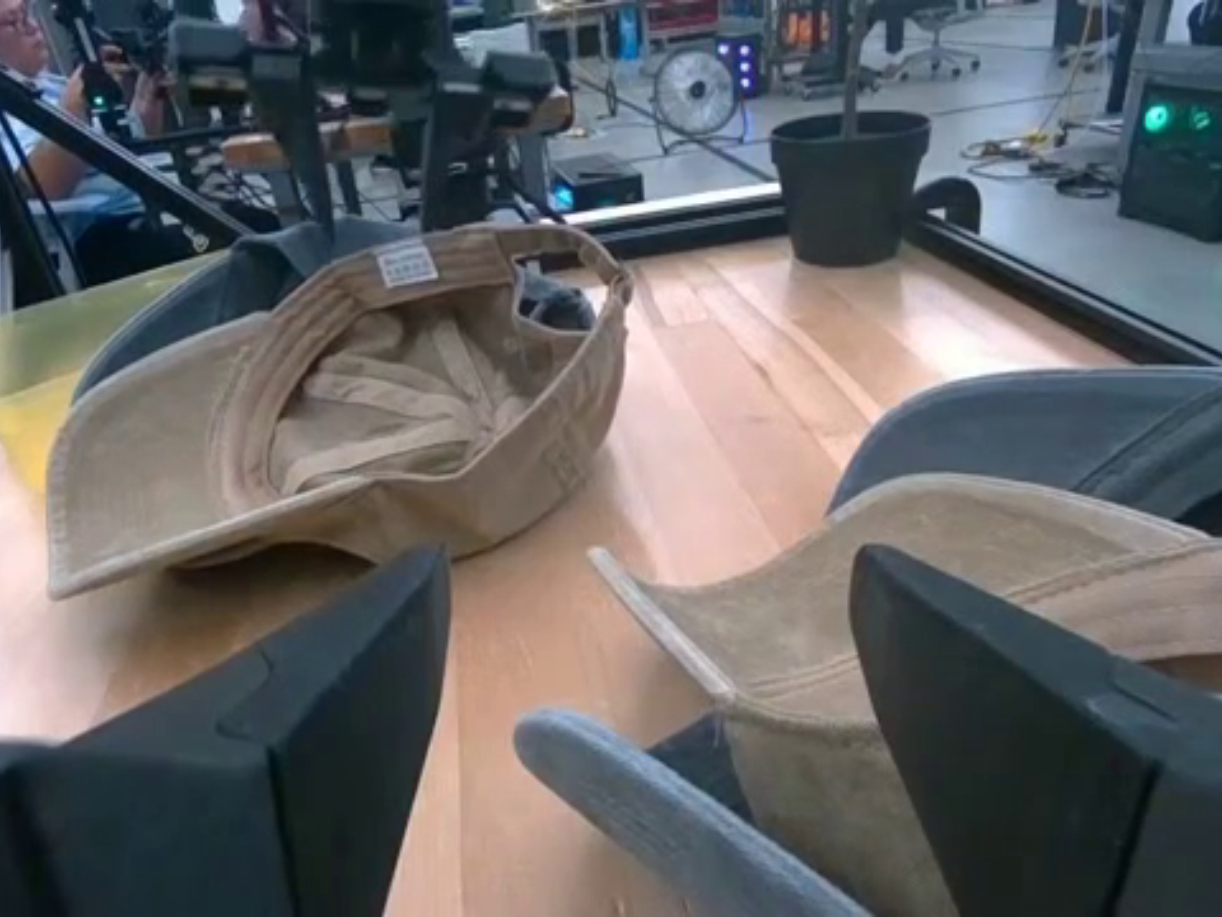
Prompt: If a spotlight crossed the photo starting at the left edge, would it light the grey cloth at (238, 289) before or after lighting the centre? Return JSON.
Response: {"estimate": "before"}

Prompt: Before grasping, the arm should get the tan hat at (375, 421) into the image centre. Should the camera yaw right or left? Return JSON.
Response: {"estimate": "left"}

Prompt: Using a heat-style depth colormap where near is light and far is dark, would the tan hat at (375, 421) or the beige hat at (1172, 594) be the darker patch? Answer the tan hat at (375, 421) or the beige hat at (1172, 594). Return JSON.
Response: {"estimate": "the tan hat"}

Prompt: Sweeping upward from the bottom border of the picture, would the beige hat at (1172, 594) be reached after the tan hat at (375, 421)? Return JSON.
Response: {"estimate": "no"}

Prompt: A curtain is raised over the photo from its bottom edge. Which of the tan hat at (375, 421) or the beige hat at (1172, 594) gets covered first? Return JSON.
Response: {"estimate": "the beige hat"}

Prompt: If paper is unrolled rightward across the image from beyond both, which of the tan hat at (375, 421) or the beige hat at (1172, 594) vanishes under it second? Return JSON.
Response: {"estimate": "the beige hat"}

